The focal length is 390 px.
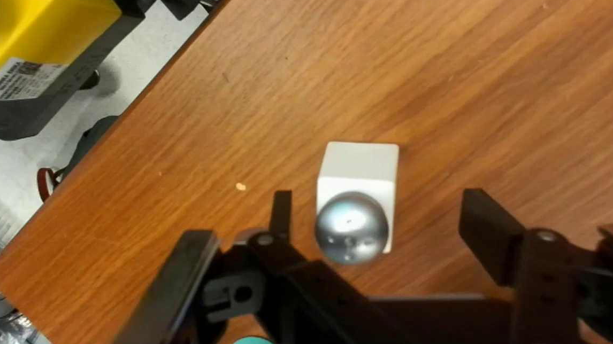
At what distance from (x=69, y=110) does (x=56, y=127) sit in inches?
3.03

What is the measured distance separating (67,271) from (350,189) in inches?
8.35

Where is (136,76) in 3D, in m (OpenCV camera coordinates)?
(-0.446, -0.253, 1.037)

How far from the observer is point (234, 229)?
0.747 ft

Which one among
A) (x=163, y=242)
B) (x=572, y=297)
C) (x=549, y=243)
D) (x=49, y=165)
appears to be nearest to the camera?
(x=572, y=297)

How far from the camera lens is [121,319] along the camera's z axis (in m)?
0.258

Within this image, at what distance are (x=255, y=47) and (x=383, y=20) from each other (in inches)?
2.52

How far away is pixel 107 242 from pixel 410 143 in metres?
0.191

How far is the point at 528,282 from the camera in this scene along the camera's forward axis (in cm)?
8.8

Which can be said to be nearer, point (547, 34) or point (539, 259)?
point (539, 259)

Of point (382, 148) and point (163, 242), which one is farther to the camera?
point (163, 242)

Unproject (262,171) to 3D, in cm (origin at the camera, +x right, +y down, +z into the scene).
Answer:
(-2.4, 0.0, 21.5)

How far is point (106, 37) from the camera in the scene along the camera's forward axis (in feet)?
0.663

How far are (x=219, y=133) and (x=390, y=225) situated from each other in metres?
0.114

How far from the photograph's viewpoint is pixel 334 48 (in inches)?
7.51

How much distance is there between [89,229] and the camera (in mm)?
245

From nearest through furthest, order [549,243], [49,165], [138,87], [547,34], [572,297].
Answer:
[572,297], [549,243], [547,34], [138,87], [49,165]

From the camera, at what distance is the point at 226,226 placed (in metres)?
0.228

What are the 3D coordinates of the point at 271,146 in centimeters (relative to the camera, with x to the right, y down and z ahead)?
(-1.8, -1.4, 21.0)

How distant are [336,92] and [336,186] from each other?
70 millimetres

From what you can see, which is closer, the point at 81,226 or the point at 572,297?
the point at 572,297

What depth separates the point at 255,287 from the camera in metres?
0.109

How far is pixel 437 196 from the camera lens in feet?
0.659
